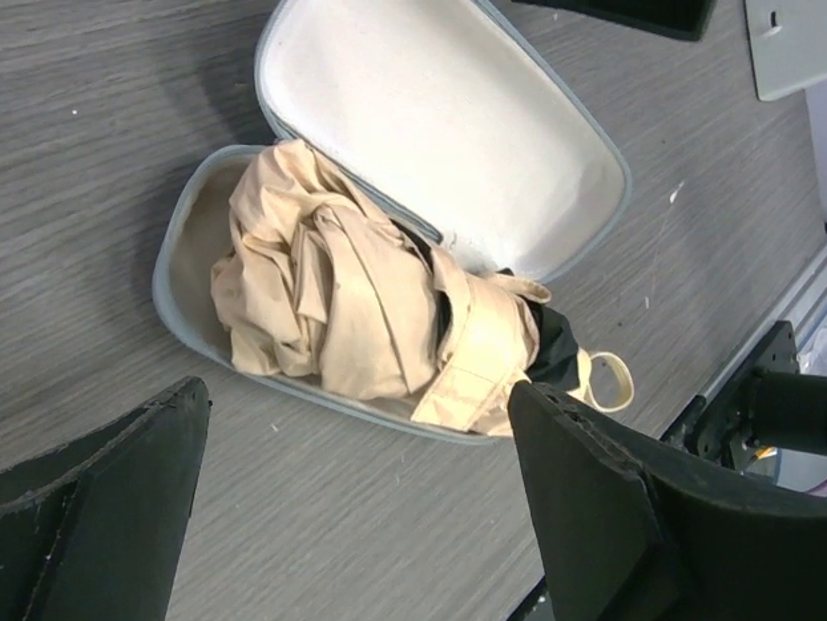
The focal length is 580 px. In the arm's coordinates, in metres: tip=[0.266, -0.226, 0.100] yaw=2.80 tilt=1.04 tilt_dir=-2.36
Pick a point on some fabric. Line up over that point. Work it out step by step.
Fabric: at (355, 311)
Spot straight below the gripper: (273, 377)
Gap right in the image ≈ 0.013 m
Gap up in the image ≈ 0.022 m
Image right, in the arm's axes = (cos(yaw), sin(yaw)) = (cos(2.80), sin(2.80)) = (-0.942, 0.335)
Image up, in the arm's axes = (-sin(yaw), cos(yaw)) = (-0.335, -0.942)
Move = gap right * image right + gap up * image up = 0.013 * (-0.942, 0.335) + 0.022 * (-0.335, -0.942) = (-0.020, -0.016) m
Target = tip + move = (0.266, -0.226) + (-0.020, -0.016) = (0.246, -0.242) m
Length of the move = sqrt((-0.020)^2 + (-0.016)^2) = 0.026 m
Lined up before the move (within 0.02 m)? 0.026 >= 0.02, so no
